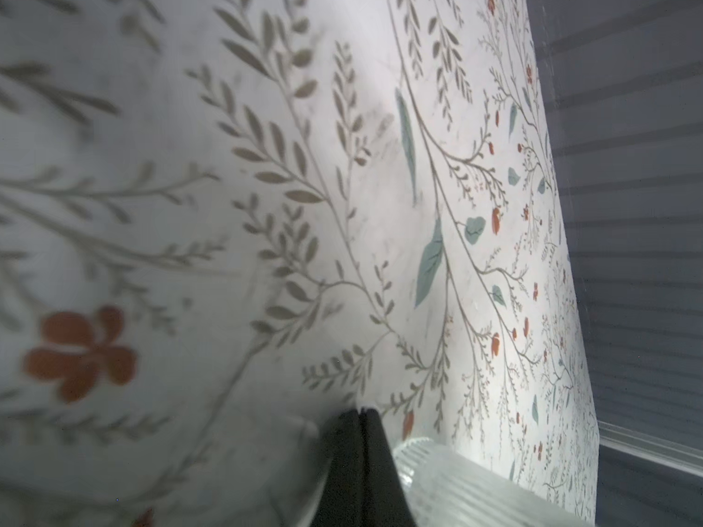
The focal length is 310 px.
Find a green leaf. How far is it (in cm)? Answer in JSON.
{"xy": [432, 254], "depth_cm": 13.8}
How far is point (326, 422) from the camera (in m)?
0.091
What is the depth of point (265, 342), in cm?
7.6
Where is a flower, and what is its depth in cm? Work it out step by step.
Position in the image: (65, 327)
Edge pixels: (64, 311), (89, 391)
Apparent size = sqrt((89 - 64)^2 + (391 - 311)^2) = 84 px
Actual size ≈ 1.3 cm
Distance from the camera = focal length * actual size / apparent size = 310 * 1.3 / 84 = 4.8 cm
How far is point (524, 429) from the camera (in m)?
0.249
